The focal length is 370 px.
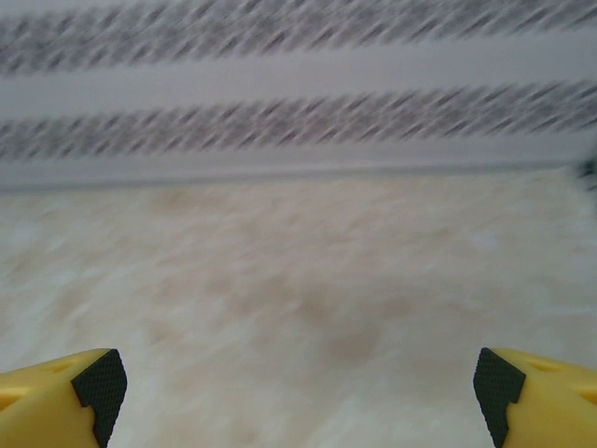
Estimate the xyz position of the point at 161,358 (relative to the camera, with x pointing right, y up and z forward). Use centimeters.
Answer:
(-13.3, -12.7, 35.5)

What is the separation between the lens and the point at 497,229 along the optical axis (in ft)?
1.423

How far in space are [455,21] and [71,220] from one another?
575 mm

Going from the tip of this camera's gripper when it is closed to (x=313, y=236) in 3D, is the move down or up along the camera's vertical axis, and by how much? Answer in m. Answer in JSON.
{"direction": "up", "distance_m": 0.025}

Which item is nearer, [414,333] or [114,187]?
[414,333]

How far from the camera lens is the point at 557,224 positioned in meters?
0.429

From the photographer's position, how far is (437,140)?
534mm

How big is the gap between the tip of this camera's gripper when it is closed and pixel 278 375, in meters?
0.258

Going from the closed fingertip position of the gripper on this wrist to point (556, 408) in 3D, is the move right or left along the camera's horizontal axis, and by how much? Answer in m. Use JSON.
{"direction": "right", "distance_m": 0.046}

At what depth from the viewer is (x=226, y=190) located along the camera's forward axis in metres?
0.543

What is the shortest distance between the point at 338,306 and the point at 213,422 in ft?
0.516

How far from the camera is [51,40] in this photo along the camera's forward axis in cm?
46.9

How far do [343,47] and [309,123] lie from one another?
0.112 metres

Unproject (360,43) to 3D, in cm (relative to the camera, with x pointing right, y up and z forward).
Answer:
(7.7, 22.9, 45.2)

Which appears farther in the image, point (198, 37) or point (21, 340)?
point (198, 37)

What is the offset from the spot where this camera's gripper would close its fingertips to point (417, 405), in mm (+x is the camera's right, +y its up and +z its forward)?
(98, -111, 208)

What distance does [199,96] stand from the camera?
1.671 feet

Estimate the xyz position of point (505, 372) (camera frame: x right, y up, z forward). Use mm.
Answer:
(46, -32, 81)

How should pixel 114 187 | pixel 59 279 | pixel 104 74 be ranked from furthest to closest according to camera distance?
pixel 114 187 → pixel 104 74 → pixel 59 279

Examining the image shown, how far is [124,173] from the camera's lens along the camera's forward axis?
23.27 inches

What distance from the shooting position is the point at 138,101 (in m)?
0.519

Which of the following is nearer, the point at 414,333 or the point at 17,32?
the point at 414,333

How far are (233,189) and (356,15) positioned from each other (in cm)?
27.9

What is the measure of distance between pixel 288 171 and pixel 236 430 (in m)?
0.369

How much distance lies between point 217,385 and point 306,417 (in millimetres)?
86

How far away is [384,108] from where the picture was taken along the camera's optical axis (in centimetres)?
50.6

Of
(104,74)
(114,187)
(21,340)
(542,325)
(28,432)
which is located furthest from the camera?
(114,187)
